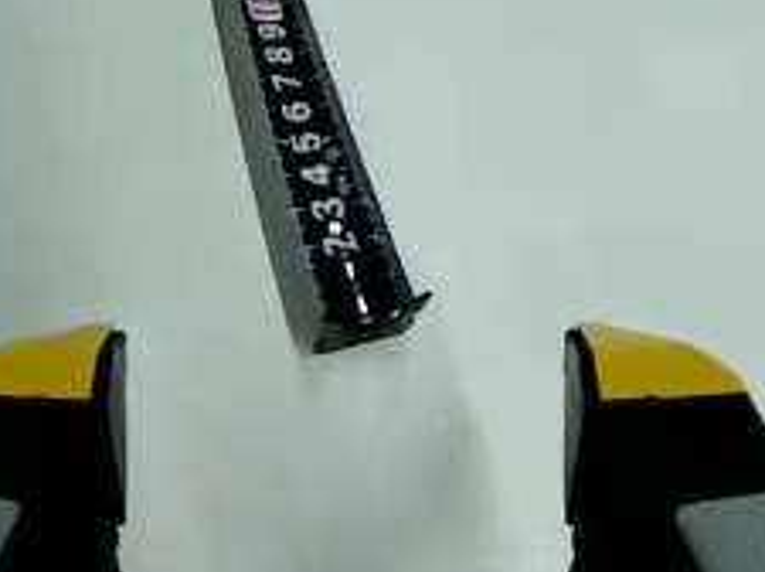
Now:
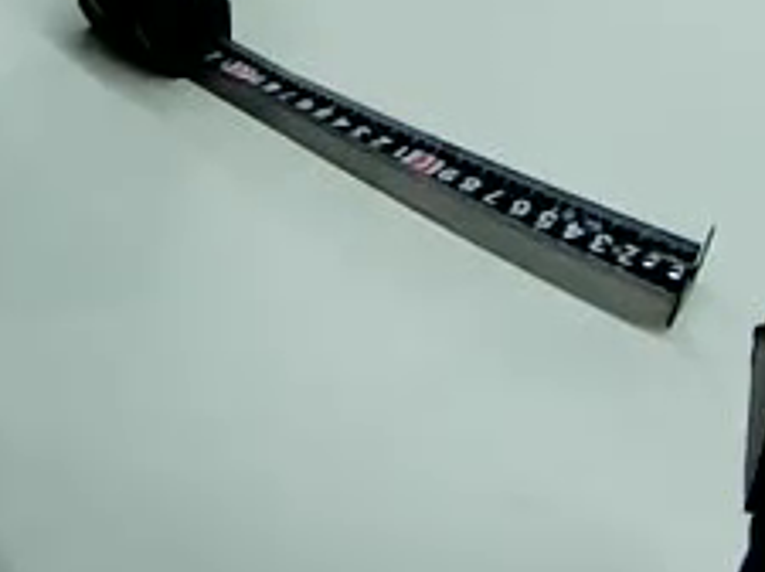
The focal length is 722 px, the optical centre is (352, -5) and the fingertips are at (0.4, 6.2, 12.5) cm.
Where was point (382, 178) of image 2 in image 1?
out of view
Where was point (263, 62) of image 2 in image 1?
out of view
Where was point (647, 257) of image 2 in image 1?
[352, 264]
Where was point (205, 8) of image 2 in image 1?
out of view
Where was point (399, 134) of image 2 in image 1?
out of view
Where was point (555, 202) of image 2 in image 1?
[332, 132]
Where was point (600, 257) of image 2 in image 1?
[309, 221]
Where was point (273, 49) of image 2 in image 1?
out of view
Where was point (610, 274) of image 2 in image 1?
[300, 246]
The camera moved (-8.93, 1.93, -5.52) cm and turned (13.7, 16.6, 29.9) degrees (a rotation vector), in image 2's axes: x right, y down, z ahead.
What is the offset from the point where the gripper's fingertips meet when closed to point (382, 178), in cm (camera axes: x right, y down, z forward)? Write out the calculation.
Same point in image 1: out of view, so can't triangulate
Depth ≈ 24.6 cm
Right of the camera ≈ 1.0 cm
Down from the camera ≈ 6.4 cm
Offset = (right, down, depth) − fingertips = (1.0, 6.4, 24.6) − (0.4, 6.2, 12.5) = (0.6, 0.2, 12.1) cm
Would closing now pinch that exact spot? no
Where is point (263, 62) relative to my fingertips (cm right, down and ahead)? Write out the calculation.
Same point in image 1: out of view, so can't triangulate
Depth ≈ 30.7 cm
Right of the camera = (x − centre x) × depth ÷ focal length = (263 − 352) × 30.7 ÷ 722 = -3.8 cm
Down from the camera = (y − centre y) × depth ÷ focal length = (62 − (-5)) × 30.7 ÷ 722 = 2.8 cm
Offset = (right, down, depth) − fingertips = (-3.8, 2.8, 30.7) − (0.4, 6.2, 12.5) = (-4.2, -3.4, 18.2) cm
Would closing now pinch that exact spot? no
